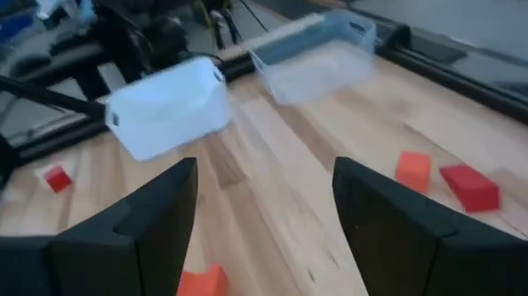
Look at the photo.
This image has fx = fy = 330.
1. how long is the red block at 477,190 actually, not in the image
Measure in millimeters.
54 mm
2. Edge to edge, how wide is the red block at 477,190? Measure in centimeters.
3.3 cm
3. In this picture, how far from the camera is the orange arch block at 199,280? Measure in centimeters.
32.1 cm
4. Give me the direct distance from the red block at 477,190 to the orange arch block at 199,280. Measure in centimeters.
28.4 cm
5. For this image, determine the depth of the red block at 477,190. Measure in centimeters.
31.1 cm
